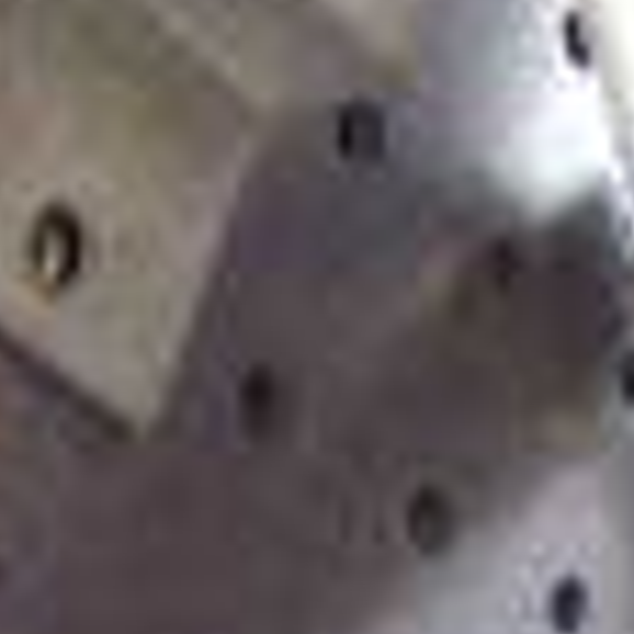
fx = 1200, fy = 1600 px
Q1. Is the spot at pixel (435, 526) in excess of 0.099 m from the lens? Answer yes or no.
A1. yes

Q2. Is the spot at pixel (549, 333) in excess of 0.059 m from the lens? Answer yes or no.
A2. yes

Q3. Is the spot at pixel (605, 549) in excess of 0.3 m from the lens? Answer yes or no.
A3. no

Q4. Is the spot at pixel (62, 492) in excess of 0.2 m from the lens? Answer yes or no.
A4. no

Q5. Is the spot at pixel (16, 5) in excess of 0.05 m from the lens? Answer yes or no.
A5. yes

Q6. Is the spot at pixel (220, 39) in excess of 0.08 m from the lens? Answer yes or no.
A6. yes

